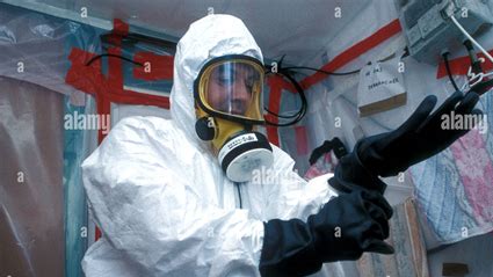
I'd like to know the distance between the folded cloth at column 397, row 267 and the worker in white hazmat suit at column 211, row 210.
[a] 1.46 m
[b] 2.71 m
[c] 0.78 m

c

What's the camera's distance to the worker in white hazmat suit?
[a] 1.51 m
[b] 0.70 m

a

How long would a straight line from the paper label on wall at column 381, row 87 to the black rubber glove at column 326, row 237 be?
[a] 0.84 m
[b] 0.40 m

a

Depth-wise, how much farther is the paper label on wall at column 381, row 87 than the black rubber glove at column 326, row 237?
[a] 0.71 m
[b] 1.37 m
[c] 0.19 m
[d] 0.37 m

a

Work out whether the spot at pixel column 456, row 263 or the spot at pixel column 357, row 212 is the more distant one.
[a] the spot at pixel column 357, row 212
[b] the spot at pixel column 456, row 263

b

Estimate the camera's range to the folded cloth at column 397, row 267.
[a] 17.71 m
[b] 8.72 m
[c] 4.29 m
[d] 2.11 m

d

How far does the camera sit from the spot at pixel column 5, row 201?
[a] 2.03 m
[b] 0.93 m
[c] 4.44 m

a

